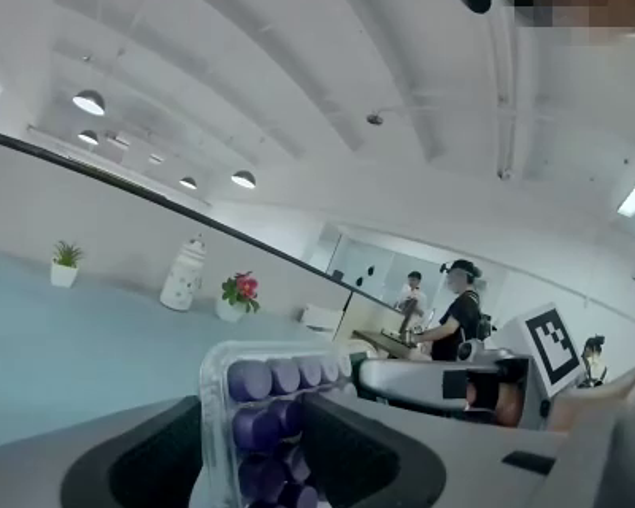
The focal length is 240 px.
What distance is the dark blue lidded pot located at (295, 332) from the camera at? I can't find the dark blue lidded pot in this picture.
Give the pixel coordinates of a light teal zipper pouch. I can't spot any light teal zipper pouch.
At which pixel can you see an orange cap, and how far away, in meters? I don't see the orange cap anywhere in the frame.
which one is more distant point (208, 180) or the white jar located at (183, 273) point (208, 180)
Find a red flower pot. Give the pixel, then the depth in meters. (240, 292), 0.58 metres
